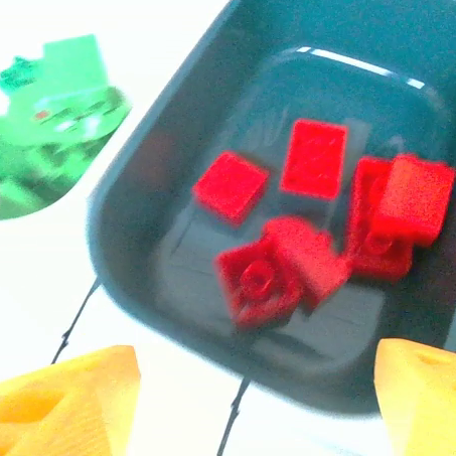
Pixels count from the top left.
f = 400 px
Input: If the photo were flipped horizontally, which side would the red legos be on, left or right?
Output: Left.
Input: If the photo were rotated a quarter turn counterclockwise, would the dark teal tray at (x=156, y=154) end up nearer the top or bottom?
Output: Bottom.
